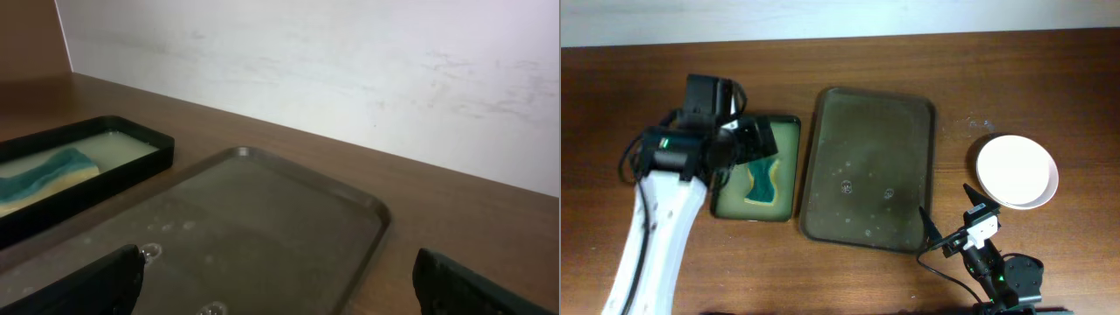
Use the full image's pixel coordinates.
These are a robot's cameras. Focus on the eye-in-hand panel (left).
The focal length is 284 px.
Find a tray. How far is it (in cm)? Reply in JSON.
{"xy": [279, 299], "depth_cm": 27.9}
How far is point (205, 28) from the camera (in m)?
0.690
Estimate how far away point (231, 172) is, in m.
0.476
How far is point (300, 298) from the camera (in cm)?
28.2
